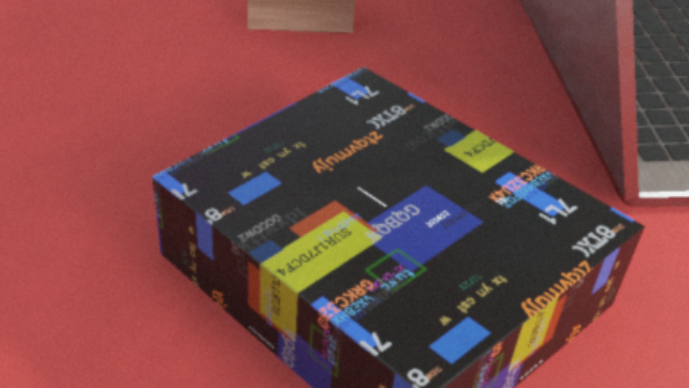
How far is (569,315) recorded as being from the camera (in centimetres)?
45.9

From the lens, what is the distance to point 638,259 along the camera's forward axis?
0.54 m

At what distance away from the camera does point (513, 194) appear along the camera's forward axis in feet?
1.58

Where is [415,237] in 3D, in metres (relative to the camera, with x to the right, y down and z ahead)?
(0.035, 0.022, 0.452)

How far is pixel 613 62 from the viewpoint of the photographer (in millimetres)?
511

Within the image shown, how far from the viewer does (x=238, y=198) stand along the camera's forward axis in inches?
18.36

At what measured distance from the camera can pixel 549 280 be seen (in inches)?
17.13

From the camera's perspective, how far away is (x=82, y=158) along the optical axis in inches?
22.81

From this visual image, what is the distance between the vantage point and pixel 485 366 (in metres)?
0.41

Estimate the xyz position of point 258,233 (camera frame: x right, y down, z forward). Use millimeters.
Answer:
(-43, 20, 447)

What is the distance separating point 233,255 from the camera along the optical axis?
0.45 m
